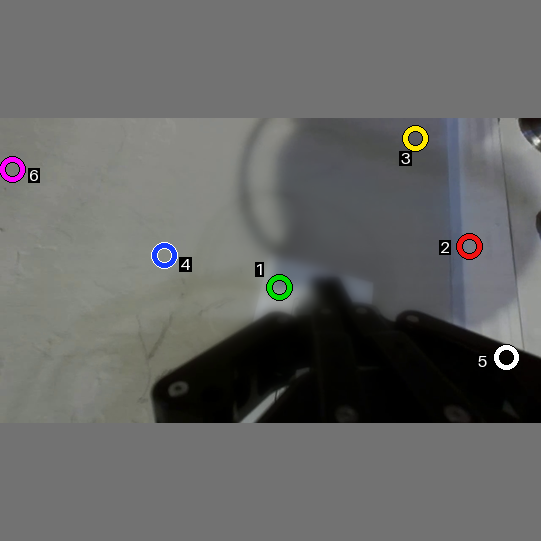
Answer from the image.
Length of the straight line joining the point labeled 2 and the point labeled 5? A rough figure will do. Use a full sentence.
Taking depth into account, the point labeled 2 and the point labeled 5 are 20 centimeters apart.

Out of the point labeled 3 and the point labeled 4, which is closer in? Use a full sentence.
Measured from the camera, the closer of the point labeled 3 and the point labeled 4 is the point labeled 4.

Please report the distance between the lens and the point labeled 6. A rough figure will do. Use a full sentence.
The range from the camera to the point labeled 6 is 20 centimeters.

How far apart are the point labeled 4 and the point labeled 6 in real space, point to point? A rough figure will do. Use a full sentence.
The 3D distance between the point labeled 4 and the point labeled 6 comes to 11 centimeters.

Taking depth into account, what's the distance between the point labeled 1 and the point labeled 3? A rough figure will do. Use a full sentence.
The actual distance between the point labeled 1 and the point labeled 3 is close to 21 centimeters.

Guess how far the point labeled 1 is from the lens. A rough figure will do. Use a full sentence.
The point labeled 1 lies at roughly 21 centimeters from the camera.

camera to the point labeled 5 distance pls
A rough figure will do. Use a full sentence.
The z-distance from the camera to the point labeled 5 is 10 centimeters.

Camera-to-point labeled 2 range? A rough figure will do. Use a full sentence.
The point labeled 2 sits 26 centimeters from the camera.

